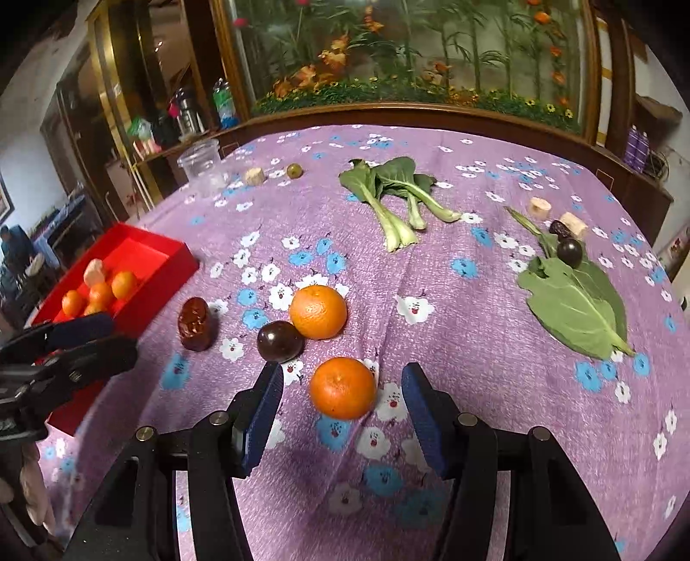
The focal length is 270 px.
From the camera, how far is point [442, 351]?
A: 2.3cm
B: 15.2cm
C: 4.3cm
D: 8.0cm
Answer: B
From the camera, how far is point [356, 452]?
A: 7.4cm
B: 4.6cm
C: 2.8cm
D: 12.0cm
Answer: D
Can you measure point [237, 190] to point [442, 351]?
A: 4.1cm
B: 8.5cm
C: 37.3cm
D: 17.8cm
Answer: C
